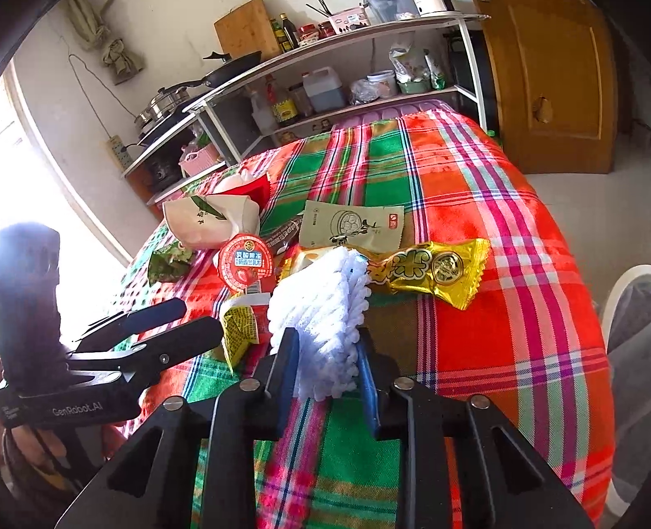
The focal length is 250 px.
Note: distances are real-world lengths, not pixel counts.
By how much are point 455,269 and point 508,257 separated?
53mm

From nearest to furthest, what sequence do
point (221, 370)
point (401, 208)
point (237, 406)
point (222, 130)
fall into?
1. point (237, 406)
2. point (221, 370)
3. point (401, 208)
4. point (222, 130)

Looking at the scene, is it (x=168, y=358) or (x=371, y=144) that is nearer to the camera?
(x=168, y=358)

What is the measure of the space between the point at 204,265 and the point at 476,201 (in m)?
0.266

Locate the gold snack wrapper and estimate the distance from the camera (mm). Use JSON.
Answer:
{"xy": [433, 268], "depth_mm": 118}

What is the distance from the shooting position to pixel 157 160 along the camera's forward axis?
3.588 ft

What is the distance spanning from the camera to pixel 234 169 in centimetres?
45.0

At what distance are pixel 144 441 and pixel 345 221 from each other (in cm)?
19.0

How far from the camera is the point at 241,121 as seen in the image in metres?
1.025

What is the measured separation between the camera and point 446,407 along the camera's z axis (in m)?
0.067

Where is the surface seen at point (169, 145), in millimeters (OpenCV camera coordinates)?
(-813, -632, 1039)

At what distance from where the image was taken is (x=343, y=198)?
0.238 m

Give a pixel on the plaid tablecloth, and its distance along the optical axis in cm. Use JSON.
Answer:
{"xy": [491, 334], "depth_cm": 10.7}

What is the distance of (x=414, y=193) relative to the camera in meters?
0.203

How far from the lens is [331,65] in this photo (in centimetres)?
95.6

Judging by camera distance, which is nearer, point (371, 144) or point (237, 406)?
point (237, 406)

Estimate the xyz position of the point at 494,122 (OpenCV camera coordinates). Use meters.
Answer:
(0.717, -0.613, 0.780)

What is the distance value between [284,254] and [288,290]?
0.292ft

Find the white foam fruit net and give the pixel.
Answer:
[321,309]

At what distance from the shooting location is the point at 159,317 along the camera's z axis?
0.174 metres
